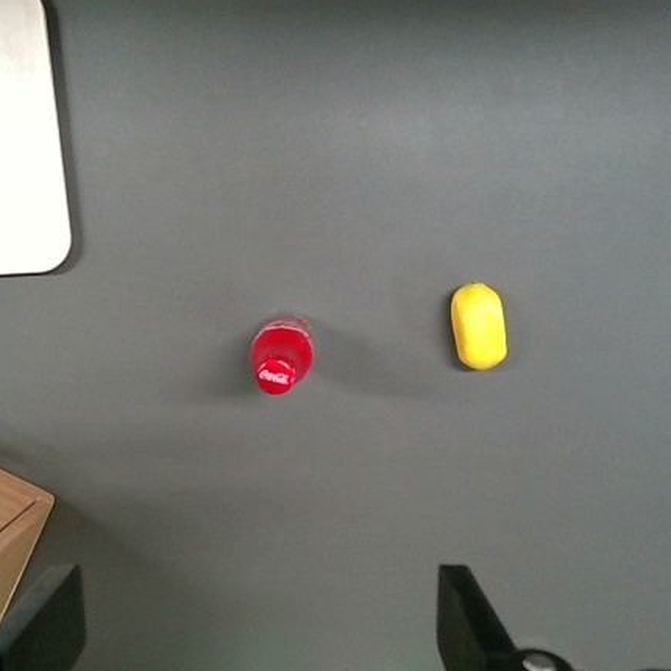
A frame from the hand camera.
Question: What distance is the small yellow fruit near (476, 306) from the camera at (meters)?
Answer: 0.558 meters

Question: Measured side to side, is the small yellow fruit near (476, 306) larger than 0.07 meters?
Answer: no

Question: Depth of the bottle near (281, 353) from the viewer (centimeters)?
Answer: 47.2 centimeters

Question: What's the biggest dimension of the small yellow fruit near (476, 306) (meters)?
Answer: 0.080 meters

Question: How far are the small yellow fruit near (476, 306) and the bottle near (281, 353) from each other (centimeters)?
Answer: 20.4 centimeters

